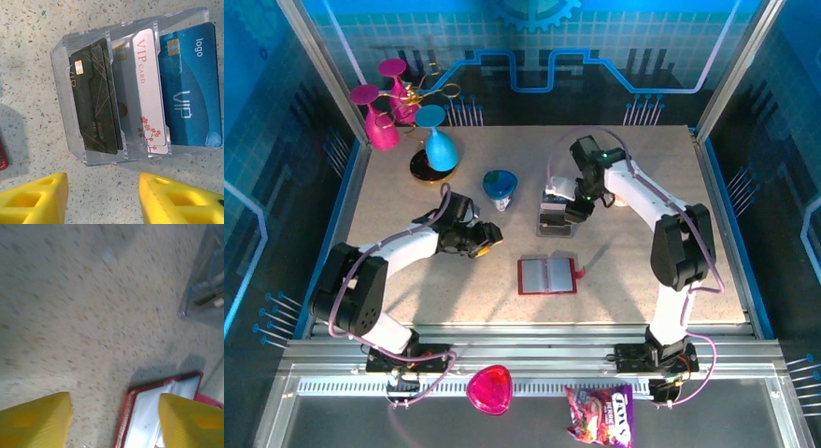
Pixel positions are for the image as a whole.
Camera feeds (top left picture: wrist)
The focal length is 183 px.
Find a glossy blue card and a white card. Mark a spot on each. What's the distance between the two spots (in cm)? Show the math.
Glossy blue card: pixel (190, 93), depth ≈ 13.3 cm
White card: pixel (151, 88), depth ≈ 13.3 cm
Offset across the image ≈ 2.9 cm
Depth offset = 13.3 - 13.3 = 0.0 cm
Distance = sqrt(offset across the image^2 + depth offset^2) = sqrt(2.9^2 + 0.0^2) = 2.9 cm
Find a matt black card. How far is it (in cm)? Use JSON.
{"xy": [92, 102], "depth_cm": 14.9}
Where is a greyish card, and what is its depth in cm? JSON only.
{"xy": [119, 88], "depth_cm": 14.8}
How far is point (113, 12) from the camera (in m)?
0.176
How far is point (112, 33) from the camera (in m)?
0.134
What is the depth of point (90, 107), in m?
0.152
